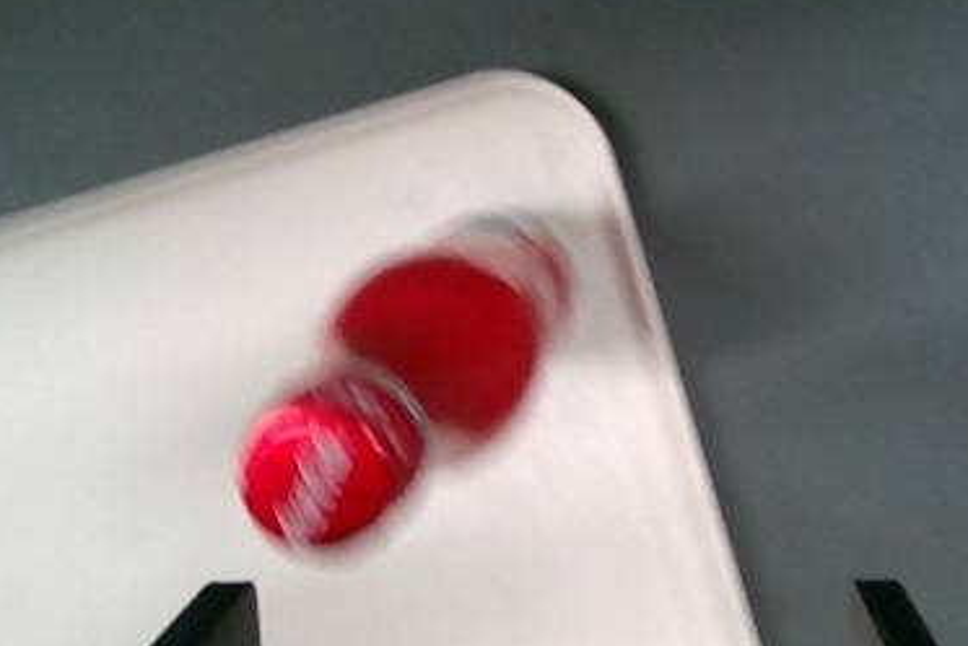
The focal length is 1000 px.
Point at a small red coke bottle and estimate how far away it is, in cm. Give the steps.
Position in the image: (434, 341)
Edges: (343, 297), (458, 451)
Size in pixels = sqrt((458 - 343)^2 + (451 - 297)^2) = 192 px
True size ≈ 4.6 cm
Distance from the camera = focal length * true size / size in pixels = 1000 * 4.6 / 192 = 24.0 cm
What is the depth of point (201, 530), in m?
0.352
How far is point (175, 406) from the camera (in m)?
0.346
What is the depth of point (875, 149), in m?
0.329
